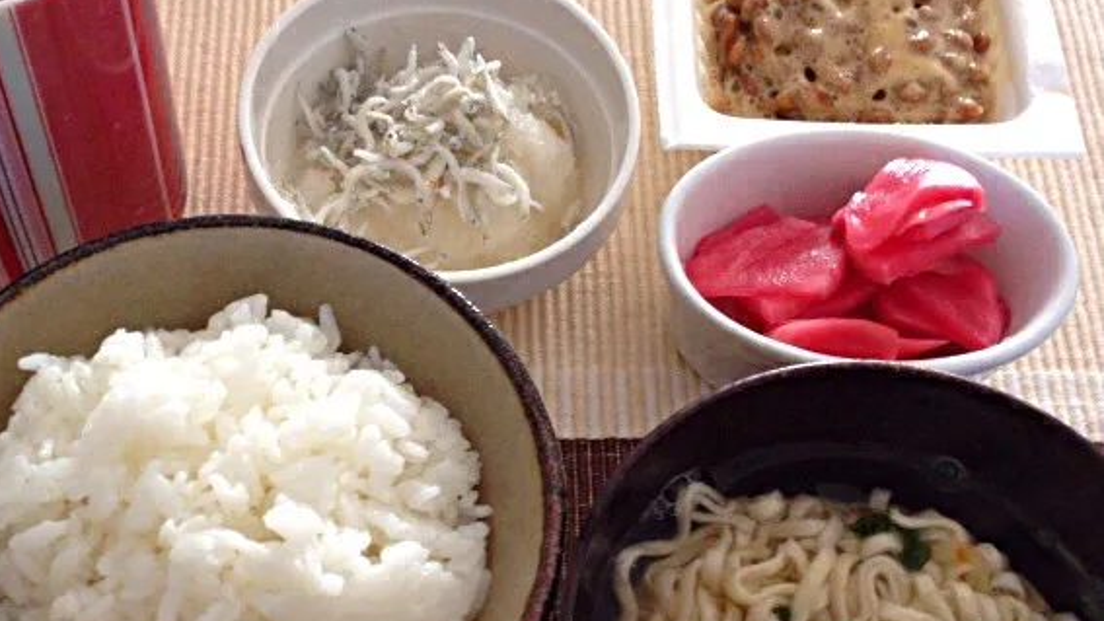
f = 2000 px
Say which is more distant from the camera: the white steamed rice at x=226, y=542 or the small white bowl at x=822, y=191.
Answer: the small white bowl
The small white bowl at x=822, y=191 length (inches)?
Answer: 3.9 inches
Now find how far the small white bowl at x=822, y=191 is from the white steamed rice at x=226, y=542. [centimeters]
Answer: 18.8 centimeters
